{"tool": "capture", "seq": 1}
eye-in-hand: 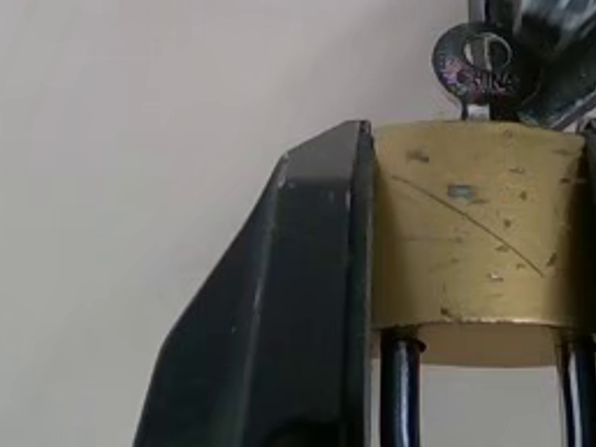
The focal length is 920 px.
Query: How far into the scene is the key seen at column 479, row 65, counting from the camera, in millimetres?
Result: Close to 92 mm.
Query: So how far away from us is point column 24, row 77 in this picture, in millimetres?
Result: 284 mm.
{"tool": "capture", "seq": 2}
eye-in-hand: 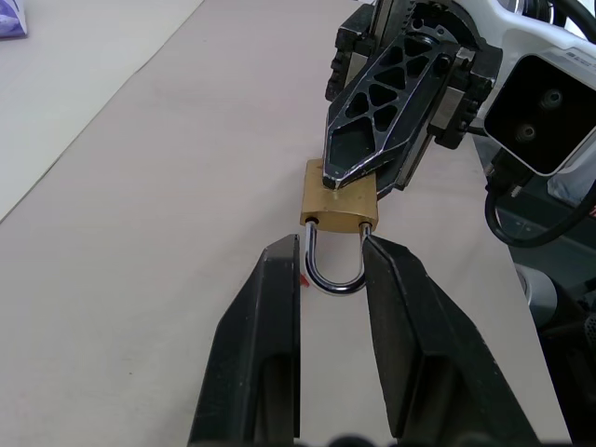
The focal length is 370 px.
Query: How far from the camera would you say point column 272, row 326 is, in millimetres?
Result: It's roughly 64 mm from the lens.
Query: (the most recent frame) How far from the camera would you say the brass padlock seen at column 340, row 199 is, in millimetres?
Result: Somewhere near 111 mm.
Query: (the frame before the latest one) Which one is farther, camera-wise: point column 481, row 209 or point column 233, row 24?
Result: Point column 233, row 24, I'd say.
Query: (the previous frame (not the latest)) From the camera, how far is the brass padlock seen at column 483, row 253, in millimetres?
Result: The brass padlock seen at column 483, row 253 sits about 92 mm away.
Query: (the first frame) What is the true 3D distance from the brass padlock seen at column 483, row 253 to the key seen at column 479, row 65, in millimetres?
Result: They're about 19 mm apart.
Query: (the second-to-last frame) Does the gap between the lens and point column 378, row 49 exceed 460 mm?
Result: No
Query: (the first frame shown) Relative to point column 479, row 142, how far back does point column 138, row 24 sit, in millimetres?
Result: Looks like 200 mm.
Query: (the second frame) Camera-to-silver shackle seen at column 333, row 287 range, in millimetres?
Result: It's roughly 106 mm from the lens.
